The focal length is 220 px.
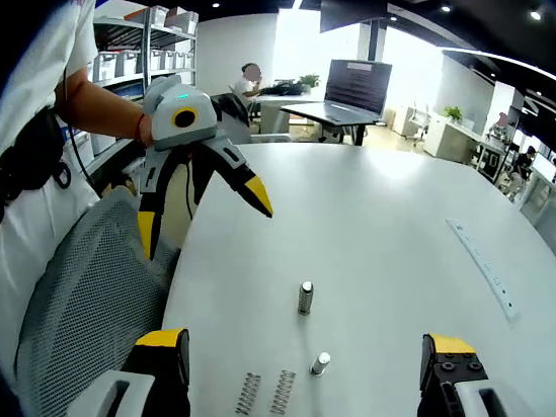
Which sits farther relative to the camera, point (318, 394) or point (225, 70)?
point (225, 70)

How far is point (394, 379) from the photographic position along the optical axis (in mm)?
161

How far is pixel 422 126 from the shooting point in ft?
10.628

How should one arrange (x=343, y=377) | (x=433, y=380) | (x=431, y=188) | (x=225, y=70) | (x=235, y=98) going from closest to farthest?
(x=433, y=380) → (x=343, y=377) → (x=431, y=188) → (x=235, y=98) → (x=225, y=70)

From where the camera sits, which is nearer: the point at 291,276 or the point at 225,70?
the point at 291,276

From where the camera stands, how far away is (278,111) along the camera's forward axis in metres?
1.968

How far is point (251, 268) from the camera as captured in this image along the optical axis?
30.5 centimetres

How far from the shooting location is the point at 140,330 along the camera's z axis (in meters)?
0.215

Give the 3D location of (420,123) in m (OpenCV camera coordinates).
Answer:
(2.683, -1.746, 3.271)

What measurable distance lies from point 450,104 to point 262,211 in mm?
5539

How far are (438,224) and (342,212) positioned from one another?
0.235m

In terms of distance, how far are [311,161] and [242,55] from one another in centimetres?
386.6

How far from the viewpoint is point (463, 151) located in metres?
2.715

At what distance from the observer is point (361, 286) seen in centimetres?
27.4

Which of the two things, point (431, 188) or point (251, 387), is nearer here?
point (251, 387)

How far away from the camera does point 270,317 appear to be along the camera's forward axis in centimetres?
24.2

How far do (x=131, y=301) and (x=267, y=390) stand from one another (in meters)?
0.215

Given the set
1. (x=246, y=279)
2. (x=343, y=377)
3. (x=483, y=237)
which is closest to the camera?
(x=343, y=377)

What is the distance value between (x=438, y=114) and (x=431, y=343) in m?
5.091

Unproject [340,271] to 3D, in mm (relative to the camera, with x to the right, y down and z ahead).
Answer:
(93, 93, 298)

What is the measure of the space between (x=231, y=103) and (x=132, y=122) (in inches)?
42.02

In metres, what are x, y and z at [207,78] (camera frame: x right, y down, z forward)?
(-1.403, -2.526, 3.437)

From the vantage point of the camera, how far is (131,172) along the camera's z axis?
4.843 ft
